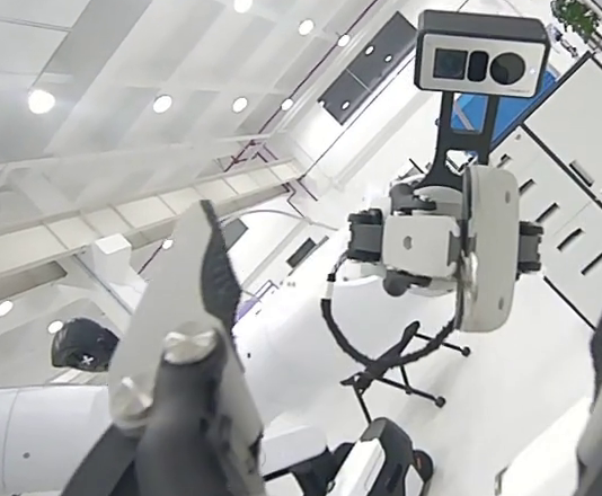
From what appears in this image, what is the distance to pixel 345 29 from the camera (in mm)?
6740

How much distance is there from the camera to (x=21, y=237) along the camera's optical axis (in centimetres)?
607.5

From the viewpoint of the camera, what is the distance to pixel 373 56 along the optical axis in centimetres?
625.4

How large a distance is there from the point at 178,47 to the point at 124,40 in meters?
0.796

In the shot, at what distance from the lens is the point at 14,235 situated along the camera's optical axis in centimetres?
604.0

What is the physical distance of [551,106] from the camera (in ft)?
6.104

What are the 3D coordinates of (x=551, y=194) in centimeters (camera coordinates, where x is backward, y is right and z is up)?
(-193.8, 97.4, 20.5)

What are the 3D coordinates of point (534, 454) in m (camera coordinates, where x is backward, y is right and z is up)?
(-0.539, 0.242, -0.213)

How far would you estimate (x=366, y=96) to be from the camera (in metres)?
6.287

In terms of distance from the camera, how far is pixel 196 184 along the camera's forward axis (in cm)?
735.0

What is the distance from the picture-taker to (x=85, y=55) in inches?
194.50

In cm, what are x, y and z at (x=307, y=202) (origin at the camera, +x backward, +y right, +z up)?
(-640.8, 12.5, 56.1)

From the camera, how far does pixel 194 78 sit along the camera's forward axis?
238.47 inches
